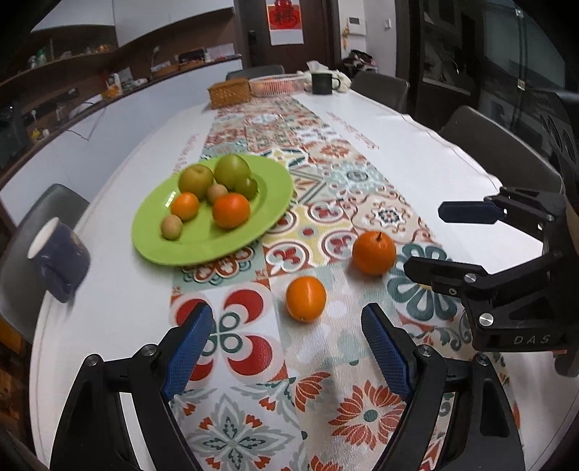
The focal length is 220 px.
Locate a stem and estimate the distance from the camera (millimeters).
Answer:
[379, 237], 175 millimeters

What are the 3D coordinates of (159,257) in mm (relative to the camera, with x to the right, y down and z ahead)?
(-131, 11, 201)

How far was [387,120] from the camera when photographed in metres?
0.493

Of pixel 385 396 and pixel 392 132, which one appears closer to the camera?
pixel 385 396

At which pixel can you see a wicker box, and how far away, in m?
(230, 92), 0.687 m

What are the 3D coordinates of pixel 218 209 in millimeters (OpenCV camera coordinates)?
(-71, -38, 219)

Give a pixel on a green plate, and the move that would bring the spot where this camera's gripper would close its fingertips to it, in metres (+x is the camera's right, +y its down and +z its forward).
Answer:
(268,214), offset (-0.019, -0.068, 0.102)

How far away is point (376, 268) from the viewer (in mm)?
174

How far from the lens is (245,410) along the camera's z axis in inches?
4.93

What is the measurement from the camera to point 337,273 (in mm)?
197

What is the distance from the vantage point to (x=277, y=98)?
2.373ft

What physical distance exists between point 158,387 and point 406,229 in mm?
256

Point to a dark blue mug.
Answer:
(60,263)

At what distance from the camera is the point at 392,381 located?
0.070 m

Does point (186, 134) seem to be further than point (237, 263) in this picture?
Yes

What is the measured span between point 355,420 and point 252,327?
4.27 inches

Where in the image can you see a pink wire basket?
[277,85]

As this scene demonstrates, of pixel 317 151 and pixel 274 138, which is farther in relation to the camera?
pixel 274 138

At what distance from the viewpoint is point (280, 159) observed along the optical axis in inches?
13.79

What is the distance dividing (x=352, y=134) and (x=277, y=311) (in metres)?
0.399

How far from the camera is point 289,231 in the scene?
0.776ft
